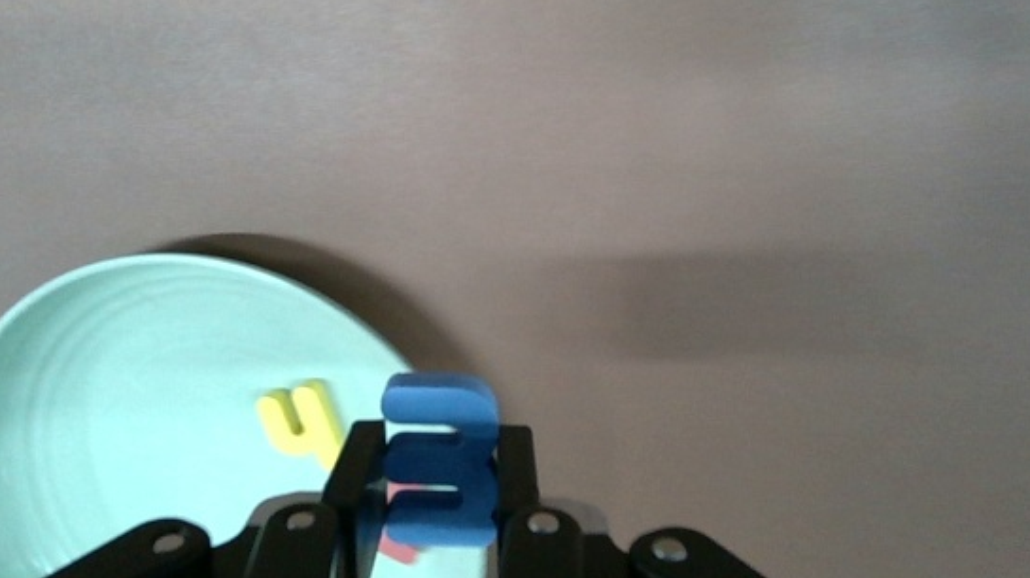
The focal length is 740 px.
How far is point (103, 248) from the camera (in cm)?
26.8
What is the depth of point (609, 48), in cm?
22.8
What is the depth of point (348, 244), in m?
0.254
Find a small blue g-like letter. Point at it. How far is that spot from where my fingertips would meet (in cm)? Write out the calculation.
Where the fingertips would meet: pixel (440, 488), depth ~ 16.4 cm
Small blue g-like letter: pixel (452, 459), depth ~ 15.0 cm
Ahead = object depth - fingertip depth = 15.0 - 16.4 = -1.4 cm
Right of the fingertips ~ 0.3 cm
Down from the fingertips ~ -1.1 cm
Total distance = sqrt(ahead**2 + right**2 + down**2) = sqrt((-1.4)**2 + 0.3**2 + (-1.1)**2) = 1.8 cm
